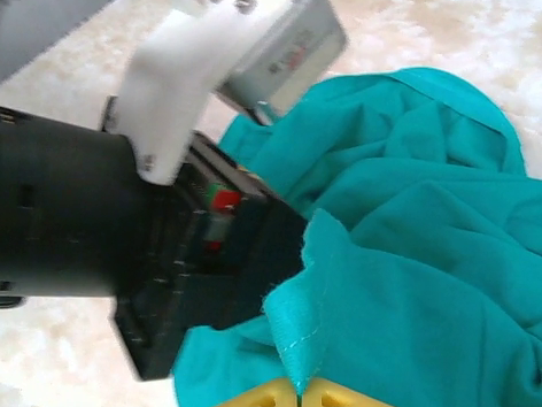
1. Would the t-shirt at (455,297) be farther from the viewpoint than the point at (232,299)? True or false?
true
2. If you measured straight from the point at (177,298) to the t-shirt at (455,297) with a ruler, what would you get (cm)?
about 12.0 cm
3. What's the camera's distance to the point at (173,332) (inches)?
about 5.4 in
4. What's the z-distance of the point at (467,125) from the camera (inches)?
about 12.4 in
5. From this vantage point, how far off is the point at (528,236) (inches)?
about 9.5 in
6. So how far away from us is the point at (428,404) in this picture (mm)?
about 171 mm
